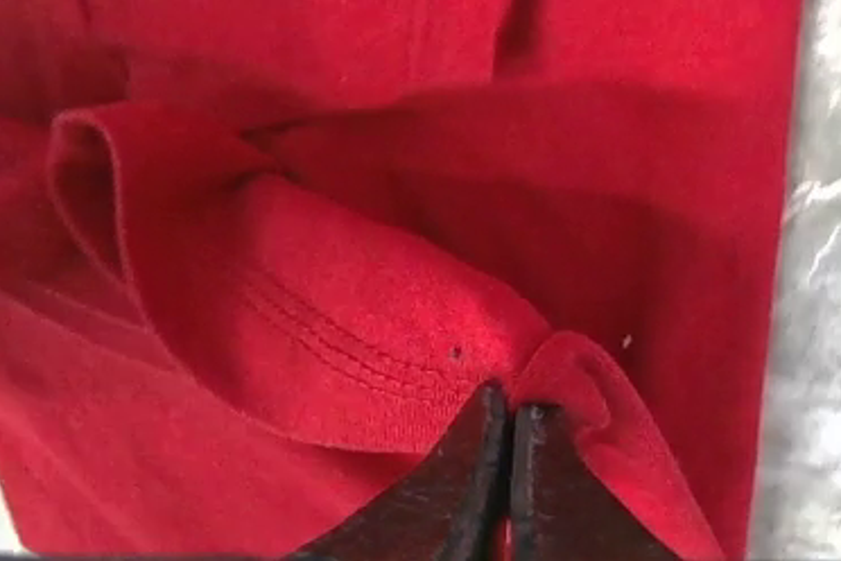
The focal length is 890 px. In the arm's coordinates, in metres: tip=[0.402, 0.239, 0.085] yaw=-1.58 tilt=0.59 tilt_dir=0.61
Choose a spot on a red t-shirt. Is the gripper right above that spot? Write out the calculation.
Red t-shirt: at (351, 84)
Going straight down, the gripper lands at: (625, 275)
Error right in the image ≈ -0.065 m
Error up in the image ≈ 0.039 m
Image right, in the arm's axes = (cos(yaw), sin(yaw)) = (cos(-1.58), sin(-1.58)) = (-0.009, -1.000)
Image up, in the arm's axes = (-sin(yaw), cos(yaw)) = (1.000, -0.009)
Move = error right · image right + error up · image up = -0.065 · (-0.009, -1.000) + 0.039 · (1.000, -0.009) = (0.040, 0.065) m
Target = tip + move = (0.402, 0.239) + (0.040, 0.065) = (0.442, 0.304) m
Distance to move = √(0.040² + 0.065²) = 0.076 m
Lined up (within 0.02 m)? 0.076 ≥ 0.02, so no
